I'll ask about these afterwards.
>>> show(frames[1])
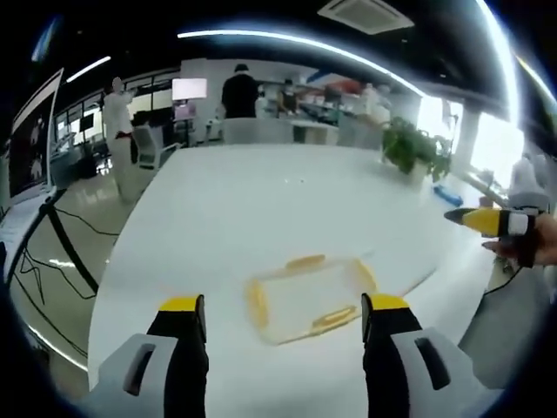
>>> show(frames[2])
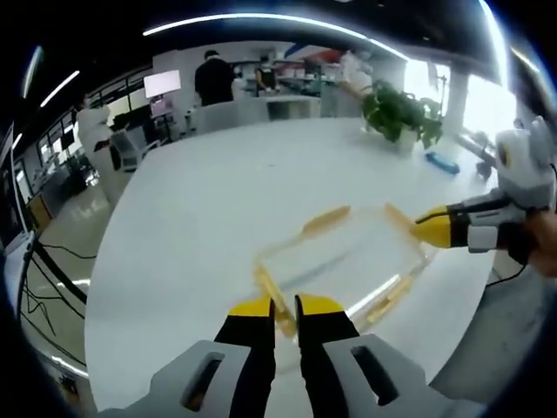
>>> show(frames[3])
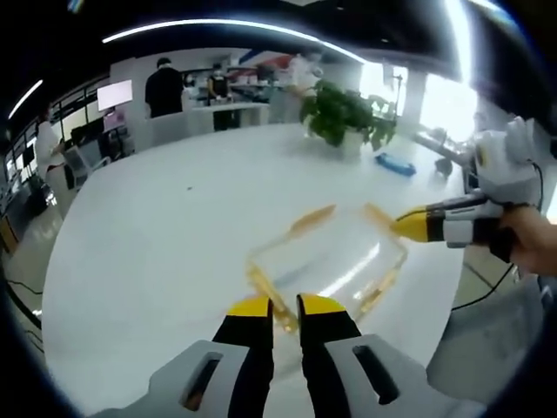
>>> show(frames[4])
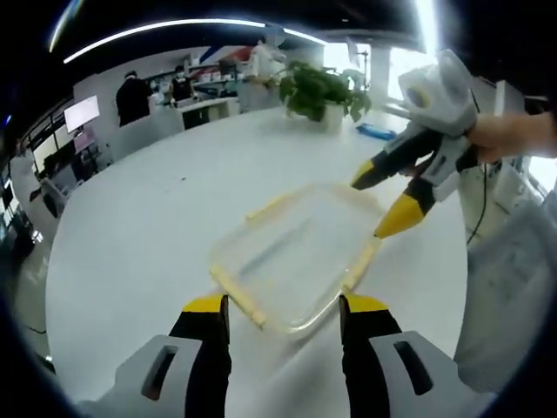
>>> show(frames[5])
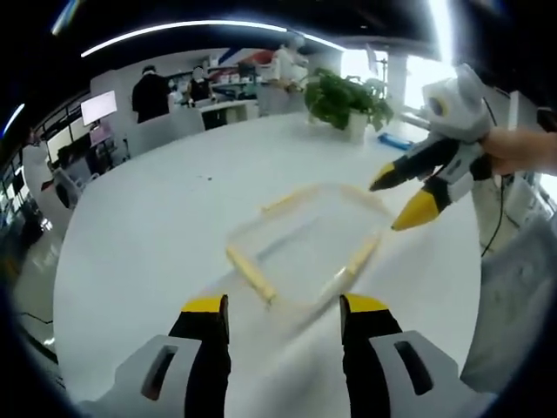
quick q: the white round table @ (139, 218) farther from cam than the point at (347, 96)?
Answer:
No
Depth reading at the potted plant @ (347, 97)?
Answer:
Around 538 mm
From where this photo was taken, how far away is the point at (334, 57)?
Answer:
Around 3627 mm
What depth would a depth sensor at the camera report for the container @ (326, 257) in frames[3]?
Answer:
Around 283 mm
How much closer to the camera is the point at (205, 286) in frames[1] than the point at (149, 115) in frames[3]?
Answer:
1236 mm
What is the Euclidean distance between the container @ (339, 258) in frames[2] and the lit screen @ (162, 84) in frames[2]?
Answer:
Around 2750 mm
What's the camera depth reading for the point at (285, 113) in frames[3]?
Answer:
Around 1400 mm
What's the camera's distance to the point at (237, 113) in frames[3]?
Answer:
Around 3090 mm
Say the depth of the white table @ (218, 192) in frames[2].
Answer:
Around 429 mm
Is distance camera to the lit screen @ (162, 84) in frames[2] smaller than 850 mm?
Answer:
No
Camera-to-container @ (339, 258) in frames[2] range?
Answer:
Around 269 mm
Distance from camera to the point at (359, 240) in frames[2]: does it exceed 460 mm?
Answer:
No
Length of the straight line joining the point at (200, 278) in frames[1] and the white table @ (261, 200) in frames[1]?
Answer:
Around 260 mm
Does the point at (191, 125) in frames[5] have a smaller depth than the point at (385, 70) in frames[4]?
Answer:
Yes
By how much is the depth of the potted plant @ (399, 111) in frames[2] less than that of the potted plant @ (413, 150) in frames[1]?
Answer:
93 mm
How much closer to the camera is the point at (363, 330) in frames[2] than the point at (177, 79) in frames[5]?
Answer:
2468 mm
